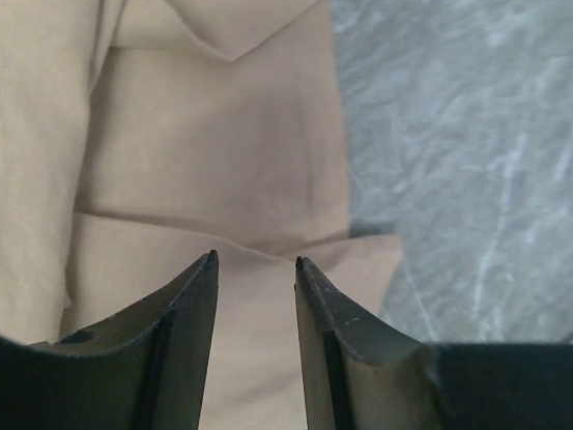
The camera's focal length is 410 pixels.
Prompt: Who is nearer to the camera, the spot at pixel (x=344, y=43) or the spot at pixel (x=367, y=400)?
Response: The spot at pixel (x=367, y=400)

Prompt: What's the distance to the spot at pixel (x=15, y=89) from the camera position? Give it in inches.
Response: 5.6 inches

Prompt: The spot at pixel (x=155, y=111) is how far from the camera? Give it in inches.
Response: 6.4 inches

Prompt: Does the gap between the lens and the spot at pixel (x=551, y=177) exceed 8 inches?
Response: Yes

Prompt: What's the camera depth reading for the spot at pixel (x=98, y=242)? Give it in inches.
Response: 6.6 inches

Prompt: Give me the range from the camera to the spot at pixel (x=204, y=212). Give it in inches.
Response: 7.2 inches

